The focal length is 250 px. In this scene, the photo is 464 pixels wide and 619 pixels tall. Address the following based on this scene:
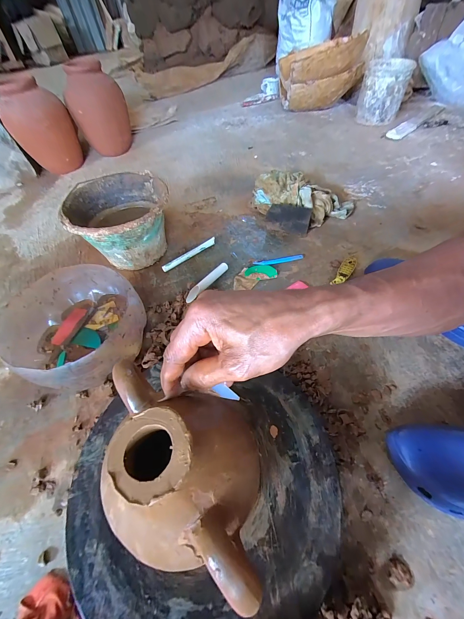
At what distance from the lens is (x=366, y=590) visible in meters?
0.313

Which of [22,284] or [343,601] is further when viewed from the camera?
[22,284]

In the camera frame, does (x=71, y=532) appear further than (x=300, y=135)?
No

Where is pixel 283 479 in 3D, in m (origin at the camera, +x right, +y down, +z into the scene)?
(0.065, 0.216, 0.317)

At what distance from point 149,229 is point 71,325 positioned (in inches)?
11.14

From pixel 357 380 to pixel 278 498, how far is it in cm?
26.2

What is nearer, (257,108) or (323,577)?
(323,577)

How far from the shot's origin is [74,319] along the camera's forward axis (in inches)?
22.64

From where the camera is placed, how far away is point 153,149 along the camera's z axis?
108.6 centimetres

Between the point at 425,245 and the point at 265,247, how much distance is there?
40.4 centimetres

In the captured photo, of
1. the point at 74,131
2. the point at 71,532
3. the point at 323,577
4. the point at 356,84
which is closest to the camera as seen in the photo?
the point at 323,577

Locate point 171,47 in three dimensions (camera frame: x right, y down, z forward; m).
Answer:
(-0.439, -1.883, 1.796)

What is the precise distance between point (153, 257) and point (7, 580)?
623 mm

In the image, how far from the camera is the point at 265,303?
0.646ft

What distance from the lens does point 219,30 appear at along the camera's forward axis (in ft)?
5.257

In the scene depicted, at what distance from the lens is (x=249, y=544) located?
286mm

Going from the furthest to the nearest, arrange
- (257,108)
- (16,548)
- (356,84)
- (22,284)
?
(257,108) → (356,84) → (22,284) → (16,548)

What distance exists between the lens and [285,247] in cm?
69.5

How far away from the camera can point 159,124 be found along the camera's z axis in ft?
4.288

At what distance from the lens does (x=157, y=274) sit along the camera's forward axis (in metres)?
0.669

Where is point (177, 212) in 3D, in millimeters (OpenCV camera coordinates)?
(-178, -318, 820)

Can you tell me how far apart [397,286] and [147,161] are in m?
1.095

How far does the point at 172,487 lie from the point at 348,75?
1.520 m
